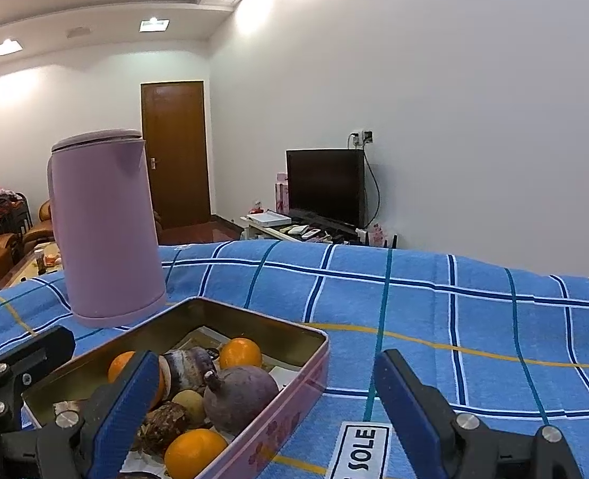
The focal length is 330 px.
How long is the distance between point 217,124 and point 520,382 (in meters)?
4.208

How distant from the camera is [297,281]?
1.239ft

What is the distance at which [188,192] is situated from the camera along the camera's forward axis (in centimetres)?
426.4

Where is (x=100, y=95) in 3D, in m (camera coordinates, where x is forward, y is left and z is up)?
(3.418, 2.466, 1.946)

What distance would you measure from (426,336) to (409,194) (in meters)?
1.444

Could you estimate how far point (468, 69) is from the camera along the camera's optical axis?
116.9 cm

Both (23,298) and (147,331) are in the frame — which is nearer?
(147,331)

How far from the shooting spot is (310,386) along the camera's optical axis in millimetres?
217

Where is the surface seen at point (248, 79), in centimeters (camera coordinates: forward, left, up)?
(304.8, 44.3, 165.4)

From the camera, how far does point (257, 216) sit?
243.0cm

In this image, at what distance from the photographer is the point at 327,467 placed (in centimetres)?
16.8

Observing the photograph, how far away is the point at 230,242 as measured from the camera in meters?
0.465

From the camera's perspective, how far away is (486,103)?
1141 mm

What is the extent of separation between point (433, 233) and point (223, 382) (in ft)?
5.012

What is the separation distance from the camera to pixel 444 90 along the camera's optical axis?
1.310 m

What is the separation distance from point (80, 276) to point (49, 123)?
4288 millimetres

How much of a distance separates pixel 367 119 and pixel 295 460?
1.877 metres

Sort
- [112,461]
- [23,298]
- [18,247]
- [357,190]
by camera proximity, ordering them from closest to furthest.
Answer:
1. [112,461]
2. [23,298]
3. [357,190]
4. [18,247]

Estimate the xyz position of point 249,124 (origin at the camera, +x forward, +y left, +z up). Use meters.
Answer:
(3.155, 0.436, 1.173)

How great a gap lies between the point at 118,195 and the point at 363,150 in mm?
1572

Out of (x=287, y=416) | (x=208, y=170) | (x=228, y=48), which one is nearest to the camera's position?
(x=287, y=416)

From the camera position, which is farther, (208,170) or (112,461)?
(208,170)

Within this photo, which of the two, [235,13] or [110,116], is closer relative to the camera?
[235,13]
